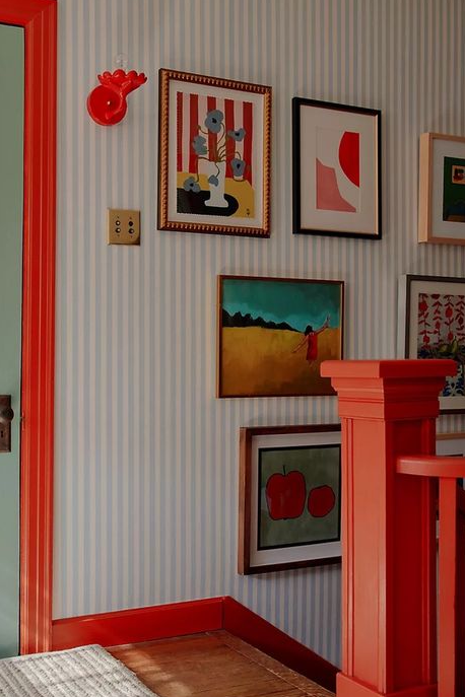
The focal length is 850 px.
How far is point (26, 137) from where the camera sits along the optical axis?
8.17 ft

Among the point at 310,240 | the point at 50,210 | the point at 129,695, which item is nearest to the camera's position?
the point at 129,695

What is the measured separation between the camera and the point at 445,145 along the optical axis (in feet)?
10.6

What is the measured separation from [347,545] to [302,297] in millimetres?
1244

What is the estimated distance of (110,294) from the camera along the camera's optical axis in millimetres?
2614

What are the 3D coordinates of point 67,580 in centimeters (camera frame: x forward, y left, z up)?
(253, 50, -70)

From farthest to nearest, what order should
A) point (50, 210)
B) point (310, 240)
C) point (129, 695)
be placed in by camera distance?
1. point (310, 240)
2. point (50, 210)
3. point (129, 695)

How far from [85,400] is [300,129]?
118cm

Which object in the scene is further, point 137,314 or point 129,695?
point 137,314

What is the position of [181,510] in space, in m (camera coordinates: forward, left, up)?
(2.72, 0.17, -0.52)

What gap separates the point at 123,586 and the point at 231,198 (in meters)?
1.29

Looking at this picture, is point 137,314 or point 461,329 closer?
point 137,314

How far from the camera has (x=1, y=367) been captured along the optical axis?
245 centimetres

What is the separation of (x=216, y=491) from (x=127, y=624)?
20.0 inches

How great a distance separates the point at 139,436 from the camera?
2.65 m

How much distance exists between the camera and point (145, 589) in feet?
8.72

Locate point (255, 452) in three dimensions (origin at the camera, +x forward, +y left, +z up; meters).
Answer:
(2.84, -0.08, -0.35)

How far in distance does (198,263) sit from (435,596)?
1.37m

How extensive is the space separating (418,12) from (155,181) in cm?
129

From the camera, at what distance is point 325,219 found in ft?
9.77

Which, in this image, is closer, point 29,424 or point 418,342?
point 29,424

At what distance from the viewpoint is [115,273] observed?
2621 mm

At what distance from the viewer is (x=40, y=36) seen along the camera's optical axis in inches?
98.9
